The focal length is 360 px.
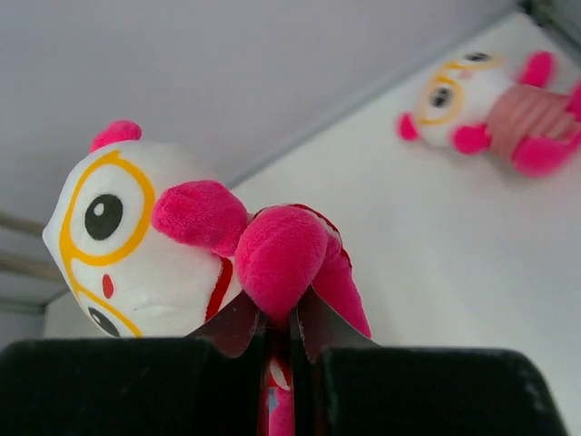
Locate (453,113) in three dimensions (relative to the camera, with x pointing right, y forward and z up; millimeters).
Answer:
(177, 383, 116)

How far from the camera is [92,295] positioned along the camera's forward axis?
0.155m

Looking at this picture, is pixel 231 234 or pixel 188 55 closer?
pixel 231 234

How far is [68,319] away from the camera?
78.9 centimetres

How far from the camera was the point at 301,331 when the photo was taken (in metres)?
0.079

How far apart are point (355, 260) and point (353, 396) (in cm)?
44.2

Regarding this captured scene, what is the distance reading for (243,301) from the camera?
3.91 inches

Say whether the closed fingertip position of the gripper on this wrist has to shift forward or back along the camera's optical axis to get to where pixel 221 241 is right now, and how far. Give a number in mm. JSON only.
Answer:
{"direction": "back", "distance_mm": 20}

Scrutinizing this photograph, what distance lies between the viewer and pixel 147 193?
14.7 centimetres

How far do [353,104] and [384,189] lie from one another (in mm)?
160

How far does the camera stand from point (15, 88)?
0.427 m

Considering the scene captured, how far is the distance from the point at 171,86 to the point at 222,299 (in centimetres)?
40.5

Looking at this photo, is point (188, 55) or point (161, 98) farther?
point (161, 98)

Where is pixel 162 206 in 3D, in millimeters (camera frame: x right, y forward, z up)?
(-44, 124, 5)

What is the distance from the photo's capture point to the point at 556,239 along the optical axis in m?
0.353

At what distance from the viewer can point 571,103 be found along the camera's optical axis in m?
0.330

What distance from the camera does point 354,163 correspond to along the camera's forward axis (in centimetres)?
51.7

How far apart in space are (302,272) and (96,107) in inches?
19.05

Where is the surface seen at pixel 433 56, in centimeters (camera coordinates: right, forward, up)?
(20.6, 50.7, 23.6)

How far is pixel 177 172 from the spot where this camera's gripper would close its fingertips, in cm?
6.1

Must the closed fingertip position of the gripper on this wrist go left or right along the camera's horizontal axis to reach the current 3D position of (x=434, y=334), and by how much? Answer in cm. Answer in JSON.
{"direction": "right", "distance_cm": 15.9}

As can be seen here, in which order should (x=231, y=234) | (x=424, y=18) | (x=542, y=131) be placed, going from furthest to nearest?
(x=424, y=18) → (x=542, y=131) → (x=231, y=234)

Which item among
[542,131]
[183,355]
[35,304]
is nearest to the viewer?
[183,355]

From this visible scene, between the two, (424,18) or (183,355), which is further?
(424,18)

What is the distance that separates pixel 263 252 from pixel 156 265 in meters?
0.065

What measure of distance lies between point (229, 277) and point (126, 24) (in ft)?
1.242

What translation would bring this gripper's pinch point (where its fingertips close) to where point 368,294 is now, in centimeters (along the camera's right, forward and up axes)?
(9.9, 28.9, -7.1)
